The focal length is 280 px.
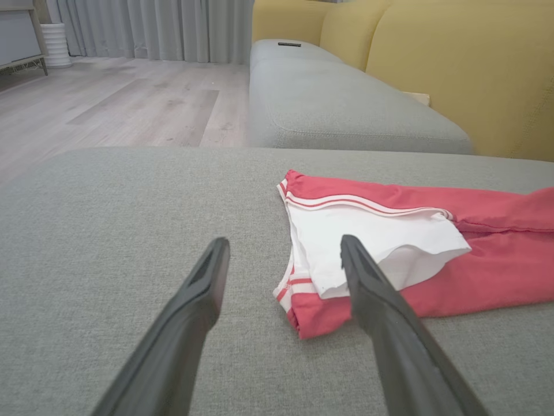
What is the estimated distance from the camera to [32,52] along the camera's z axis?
2.222m

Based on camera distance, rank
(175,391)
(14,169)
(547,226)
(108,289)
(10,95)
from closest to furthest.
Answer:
1. (175,391)
2. (108,289)
3. (547,226)
4. (14,169)
5. (10,95)

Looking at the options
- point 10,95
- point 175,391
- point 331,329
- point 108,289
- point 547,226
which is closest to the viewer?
point 175,391

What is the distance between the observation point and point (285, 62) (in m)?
1.309

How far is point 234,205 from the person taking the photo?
0.299 metres

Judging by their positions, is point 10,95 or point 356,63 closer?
point 356,63

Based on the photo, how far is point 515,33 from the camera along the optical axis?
0.662 metres

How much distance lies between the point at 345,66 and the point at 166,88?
4.969 feet

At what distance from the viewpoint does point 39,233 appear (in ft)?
0.842

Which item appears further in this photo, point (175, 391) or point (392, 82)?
point (392, 82)

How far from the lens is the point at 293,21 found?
2.532m

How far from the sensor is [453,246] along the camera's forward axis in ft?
0.660

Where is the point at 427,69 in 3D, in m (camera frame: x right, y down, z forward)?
(0.542, -0.498, 1.004)

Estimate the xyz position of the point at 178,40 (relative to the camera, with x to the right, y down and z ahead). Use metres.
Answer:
(-1.155, -1.952, 3.341)

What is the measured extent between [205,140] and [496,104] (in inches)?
46.45

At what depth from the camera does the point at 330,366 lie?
173 mm

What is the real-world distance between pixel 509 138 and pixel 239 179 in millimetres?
721

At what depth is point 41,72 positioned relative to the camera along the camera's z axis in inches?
97.36

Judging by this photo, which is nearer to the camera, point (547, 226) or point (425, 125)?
point (547, 226)

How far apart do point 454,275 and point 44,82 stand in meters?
2.974

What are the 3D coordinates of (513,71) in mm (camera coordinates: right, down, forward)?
(577, -334, 662)

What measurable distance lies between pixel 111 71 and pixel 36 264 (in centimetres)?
308.0

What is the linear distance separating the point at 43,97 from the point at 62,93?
0.134 meters
